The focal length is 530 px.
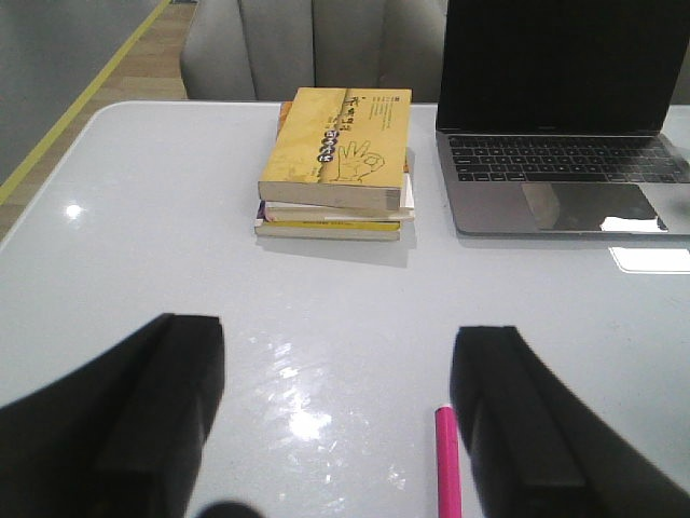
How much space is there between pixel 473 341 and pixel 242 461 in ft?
1.07

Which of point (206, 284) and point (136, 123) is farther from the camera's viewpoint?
point (136, 123)

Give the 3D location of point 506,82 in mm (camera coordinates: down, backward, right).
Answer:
(-195, -682, 206)

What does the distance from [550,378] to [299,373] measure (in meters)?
0.36

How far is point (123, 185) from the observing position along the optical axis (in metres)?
0.63

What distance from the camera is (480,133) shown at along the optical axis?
71.0 centimetres

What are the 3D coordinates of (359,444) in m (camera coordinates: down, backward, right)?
(0.154, -0.391, 0.010)

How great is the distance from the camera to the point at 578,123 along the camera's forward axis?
710 millimetres

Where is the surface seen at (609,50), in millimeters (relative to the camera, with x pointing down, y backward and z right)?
(-228, -660, 326)

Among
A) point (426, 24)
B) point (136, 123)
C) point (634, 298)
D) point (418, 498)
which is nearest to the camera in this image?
point (418, 498)

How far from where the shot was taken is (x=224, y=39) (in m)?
0.93

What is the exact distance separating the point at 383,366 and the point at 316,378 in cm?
5.6

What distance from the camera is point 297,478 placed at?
1.220ft

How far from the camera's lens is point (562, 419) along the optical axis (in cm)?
8.2

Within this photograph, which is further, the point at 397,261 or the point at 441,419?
the point at 397,261

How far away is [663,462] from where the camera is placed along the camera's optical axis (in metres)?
0.38

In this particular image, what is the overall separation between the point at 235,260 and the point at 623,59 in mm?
536

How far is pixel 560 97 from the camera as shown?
69.2cm

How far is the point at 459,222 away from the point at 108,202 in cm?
39.6

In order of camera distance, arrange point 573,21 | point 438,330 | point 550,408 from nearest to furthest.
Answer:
1. point 550,408
2. point 438,330
3. point 573,21

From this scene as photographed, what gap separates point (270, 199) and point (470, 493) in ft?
1.07

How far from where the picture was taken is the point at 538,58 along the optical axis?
0.67m

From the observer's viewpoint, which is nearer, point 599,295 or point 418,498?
point 418,498
